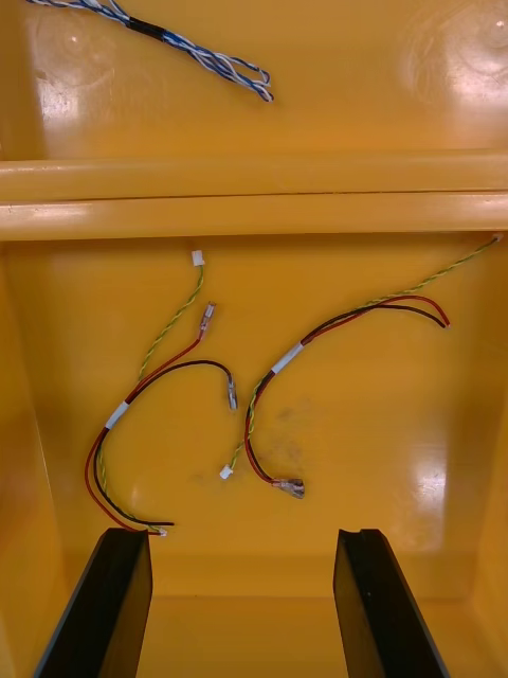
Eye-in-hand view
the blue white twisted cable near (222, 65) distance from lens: 0.202 meters
